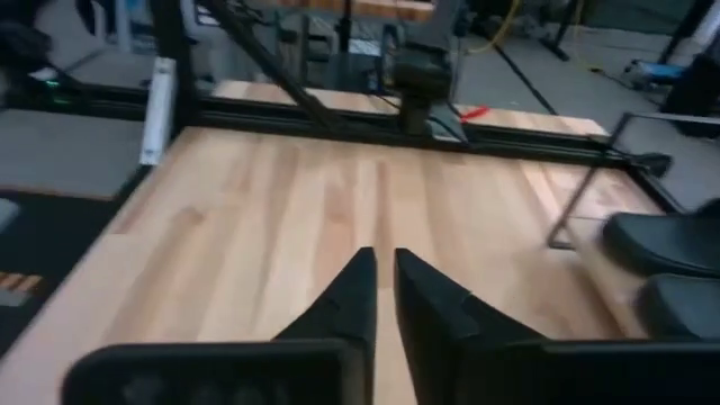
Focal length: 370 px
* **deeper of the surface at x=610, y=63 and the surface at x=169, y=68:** the surface at x=610, y=63
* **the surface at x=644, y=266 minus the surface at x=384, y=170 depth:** -19.1 centimetres
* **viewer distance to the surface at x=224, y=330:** 32.4 centimetres
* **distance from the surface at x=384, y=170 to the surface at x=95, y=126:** 44.3 centimetres
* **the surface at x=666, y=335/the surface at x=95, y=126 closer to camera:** the surface at x=666, y=335
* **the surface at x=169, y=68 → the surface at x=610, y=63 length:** 461.8 centimetres
